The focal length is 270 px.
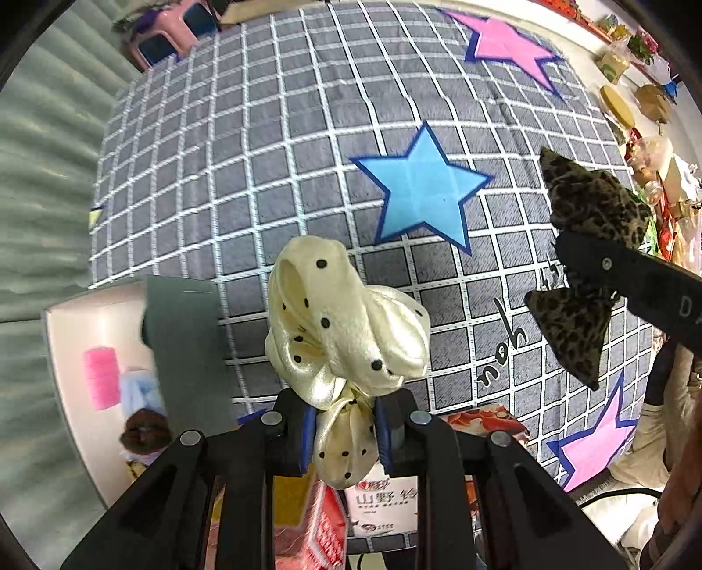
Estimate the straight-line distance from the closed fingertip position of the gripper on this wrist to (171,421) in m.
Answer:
0.12

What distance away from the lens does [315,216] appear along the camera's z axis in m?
0.22

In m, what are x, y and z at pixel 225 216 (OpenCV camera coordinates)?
(-0.112, -0.078, 0.228)

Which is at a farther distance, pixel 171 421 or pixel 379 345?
pixel 171 421

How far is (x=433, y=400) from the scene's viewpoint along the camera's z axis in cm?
22.0

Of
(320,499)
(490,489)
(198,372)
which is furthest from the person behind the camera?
(198,372)

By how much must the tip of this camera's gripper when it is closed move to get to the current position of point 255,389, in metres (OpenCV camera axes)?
(-0.082, 0.048, 0.098)

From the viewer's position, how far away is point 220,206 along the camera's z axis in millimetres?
228

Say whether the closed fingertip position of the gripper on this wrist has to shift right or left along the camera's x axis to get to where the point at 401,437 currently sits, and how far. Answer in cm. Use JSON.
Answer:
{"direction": "right", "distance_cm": 1.7}

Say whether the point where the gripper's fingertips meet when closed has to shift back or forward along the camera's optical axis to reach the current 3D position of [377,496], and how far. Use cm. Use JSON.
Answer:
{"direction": "forward", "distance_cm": 3.0}

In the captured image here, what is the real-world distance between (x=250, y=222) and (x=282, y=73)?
189 millimetres

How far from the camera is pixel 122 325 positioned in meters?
0.24

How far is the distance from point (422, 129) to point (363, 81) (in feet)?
0.29

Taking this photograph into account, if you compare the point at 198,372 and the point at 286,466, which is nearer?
the point at 286,466

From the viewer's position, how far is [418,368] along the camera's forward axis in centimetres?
7.6

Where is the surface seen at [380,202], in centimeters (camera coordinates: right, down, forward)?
(3.1, -8.3, 22.0)

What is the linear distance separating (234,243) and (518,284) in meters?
0.27

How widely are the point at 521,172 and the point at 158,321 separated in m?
0.34

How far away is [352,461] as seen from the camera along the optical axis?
0.09m

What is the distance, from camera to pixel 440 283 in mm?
219

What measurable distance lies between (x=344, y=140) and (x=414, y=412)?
0.23 metres

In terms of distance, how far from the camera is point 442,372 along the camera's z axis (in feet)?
0.72

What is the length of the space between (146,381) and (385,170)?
0.31 metres

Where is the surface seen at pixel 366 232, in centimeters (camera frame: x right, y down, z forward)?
(1.8, -5.6, 22.2)

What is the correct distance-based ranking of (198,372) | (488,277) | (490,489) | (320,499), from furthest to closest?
(488,277) → (198,372) → (320,499) → (490,489)

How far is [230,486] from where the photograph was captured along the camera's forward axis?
4.8 centimetres
